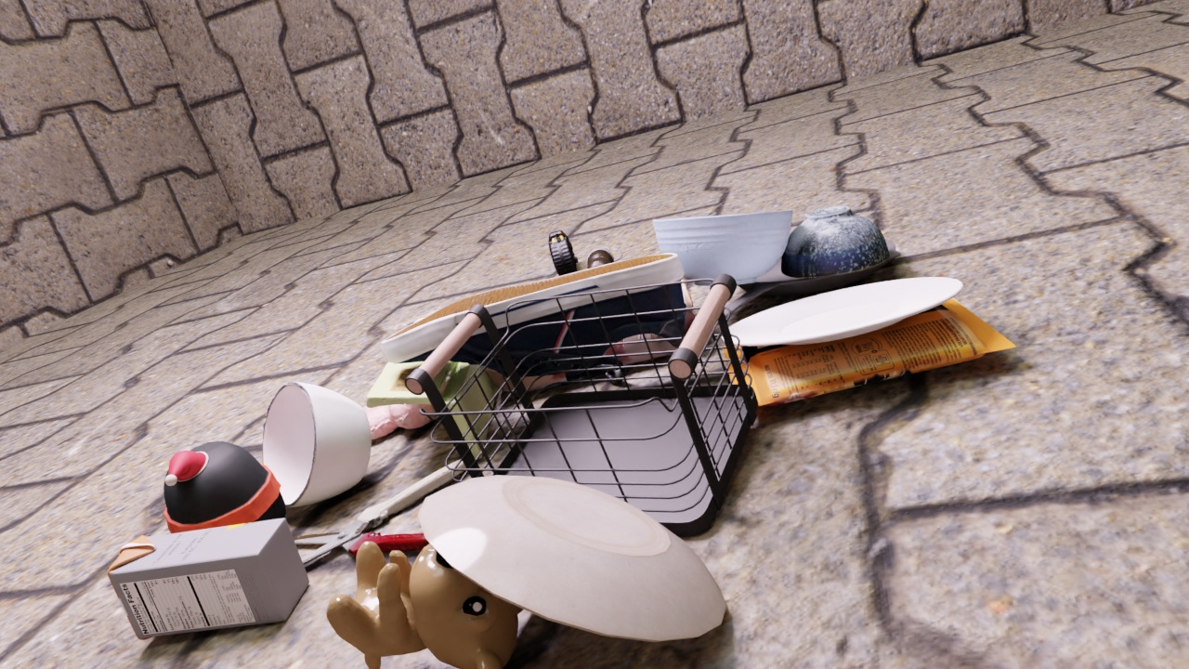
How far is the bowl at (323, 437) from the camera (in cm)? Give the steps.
Edge pixels: (303, 382), (303, 507)
True span ≈ 11.8 cm
Apparent span = 507 - 382 = 125 px
Focal length ≈ 850 px
Distance = focal length · true span / apparent span = 850 · 11.8 / 125 = 80.2 cm
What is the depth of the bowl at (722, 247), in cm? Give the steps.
Edge pixels: (657, 241), (790, 233)
True span ≈ 14.4 cm
Apparent span = √((790 - 657)² + (241 - 233)²) = 133 px
Distance = focal length · true span / apparent span = 850 · 14.4 / 133 = 92.0 cm
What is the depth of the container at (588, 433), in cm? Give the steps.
Edge pixels: (410, 391), (753, 391)
True span ≈ 26.6 cm
Apparent span = 753 - 410 = 343 px
Distance = focal length · true span / apparent span = 850 · 26.6 / 343 = 65.9 cm
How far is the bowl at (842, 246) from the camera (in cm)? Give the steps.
Edge pixels: (780, 265), (888, 249)
True span ≈ 11.8 cm
Apparent span = √((888 - 780)² + (265 - 249)²) = 109 px
Distance = focal length · true span / apparent span = 850 · 11.8 / 109 = 92.0 cm
